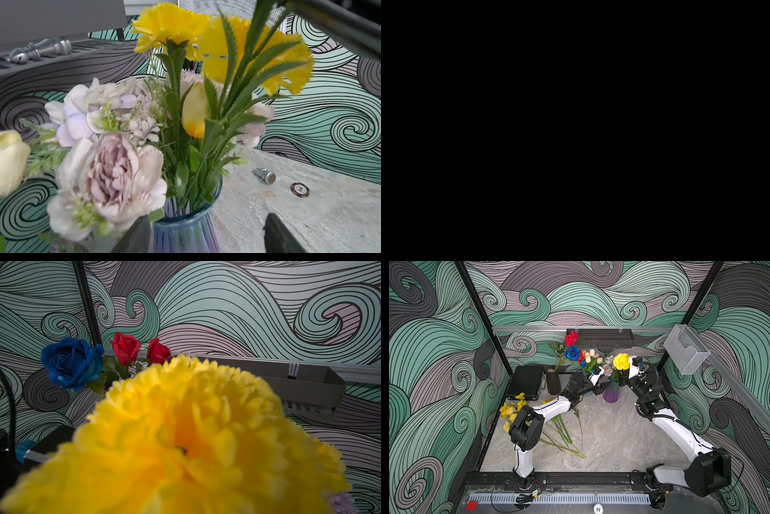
Input: Say the move that gets the fingers lined up with the yellow tulip bud at (x=195, y=112). Measure in m.
Output: left: 0.009, up: 0.012
Input: What distance is the yellow tulip bud at (x=195, y=112) from the camera at? Measure in m. Leave out the unit.
Output: 0.163
